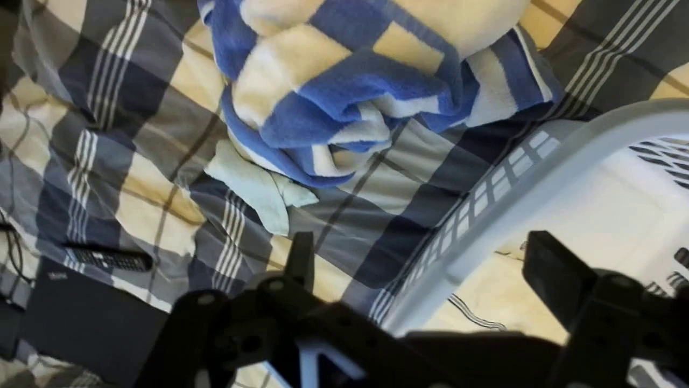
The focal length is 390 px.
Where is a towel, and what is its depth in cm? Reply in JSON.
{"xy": [341, 66], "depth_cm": 38.3}
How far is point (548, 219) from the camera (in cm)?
57.9
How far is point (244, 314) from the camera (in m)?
0.11
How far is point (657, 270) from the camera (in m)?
0.57
